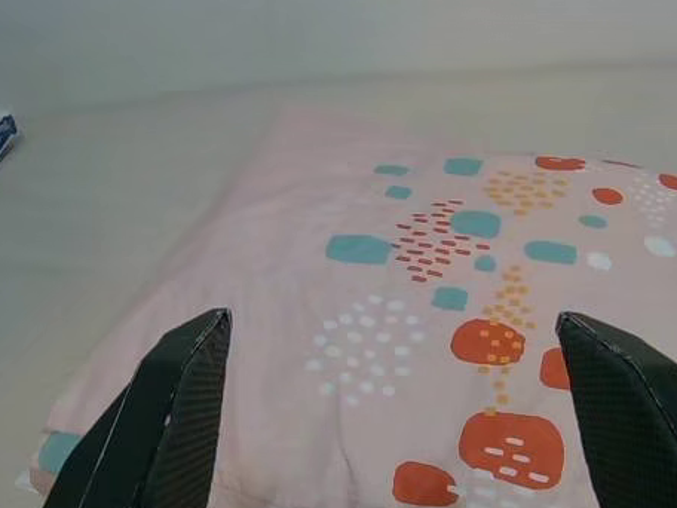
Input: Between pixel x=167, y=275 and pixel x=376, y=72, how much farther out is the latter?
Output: 48.6 cm, approximately.
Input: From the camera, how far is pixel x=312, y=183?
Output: Its depth is about 41.7 cm.
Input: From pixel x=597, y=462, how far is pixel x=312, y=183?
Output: Approximately 33.5 cm.
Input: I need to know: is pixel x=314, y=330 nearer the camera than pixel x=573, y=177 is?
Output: yes
